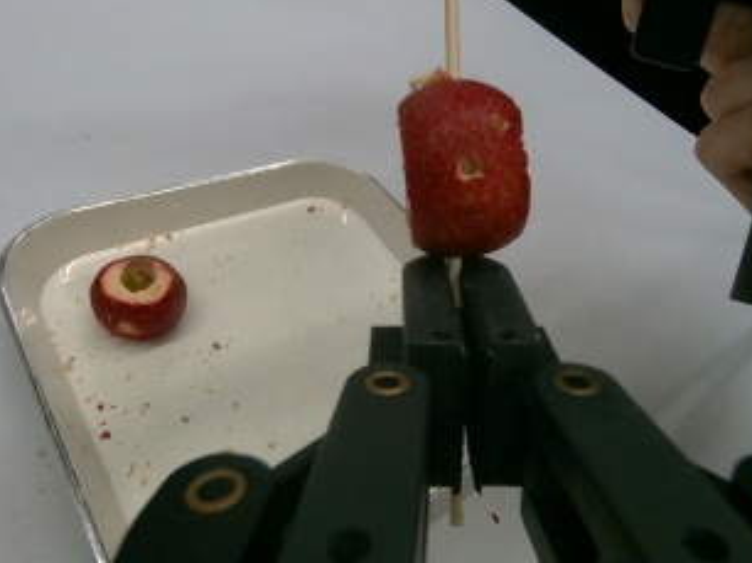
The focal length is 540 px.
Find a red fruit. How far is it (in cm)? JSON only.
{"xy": [136, 293], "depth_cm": 17.3}
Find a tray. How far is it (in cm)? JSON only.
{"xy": [281, 237], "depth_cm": 23.1}
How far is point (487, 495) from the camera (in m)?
0.180
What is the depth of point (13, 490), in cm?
14.4
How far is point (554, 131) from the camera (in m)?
0.377
